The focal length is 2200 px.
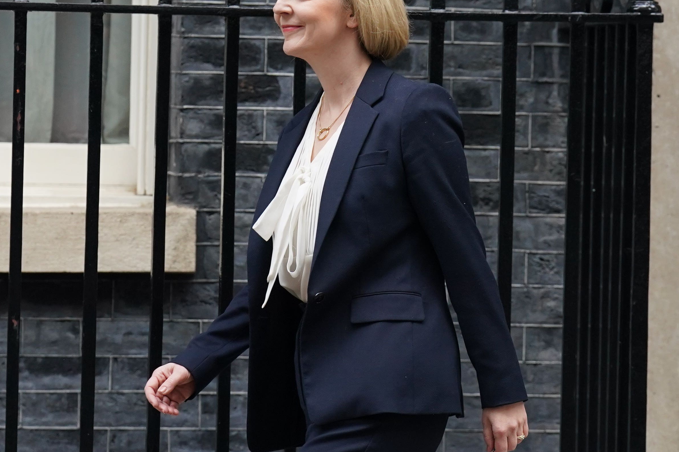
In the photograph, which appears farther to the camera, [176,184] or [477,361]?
[176,184]

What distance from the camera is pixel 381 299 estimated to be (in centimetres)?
462

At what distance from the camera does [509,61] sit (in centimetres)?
605

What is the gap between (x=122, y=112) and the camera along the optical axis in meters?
8.85

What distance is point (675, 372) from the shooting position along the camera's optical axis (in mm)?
7811

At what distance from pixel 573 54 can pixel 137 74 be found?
2871mm

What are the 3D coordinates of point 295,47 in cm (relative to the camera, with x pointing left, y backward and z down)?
(10, -484, -39)

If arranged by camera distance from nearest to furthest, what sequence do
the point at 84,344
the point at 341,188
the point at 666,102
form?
the point at 341,188
the point at 84,344
the point at 666,102

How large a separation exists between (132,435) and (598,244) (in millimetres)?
2499

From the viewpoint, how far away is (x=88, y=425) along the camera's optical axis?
600 centimetres

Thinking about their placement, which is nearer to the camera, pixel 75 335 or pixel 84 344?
pixel 84 344

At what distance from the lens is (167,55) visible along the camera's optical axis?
19.4ft

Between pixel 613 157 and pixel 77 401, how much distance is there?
9.42 feet

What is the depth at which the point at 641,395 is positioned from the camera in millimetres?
6046

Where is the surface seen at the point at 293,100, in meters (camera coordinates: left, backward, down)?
(0.14, -6.53, -0.37)

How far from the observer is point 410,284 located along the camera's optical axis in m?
4.65

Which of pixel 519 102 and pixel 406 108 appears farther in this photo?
pixel 519 102

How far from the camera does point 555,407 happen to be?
28.1ft

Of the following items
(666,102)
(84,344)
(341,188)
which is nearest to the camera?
(341,188)

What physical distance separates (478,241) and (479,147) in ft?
12.2

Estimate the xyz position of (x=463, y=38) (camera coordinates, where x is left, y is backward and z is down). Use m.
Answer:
(-0.48, -8.42, -0.72)

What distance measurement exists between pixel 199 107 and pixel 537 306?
1511 millimetres

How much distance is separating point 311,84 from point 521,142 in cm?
84
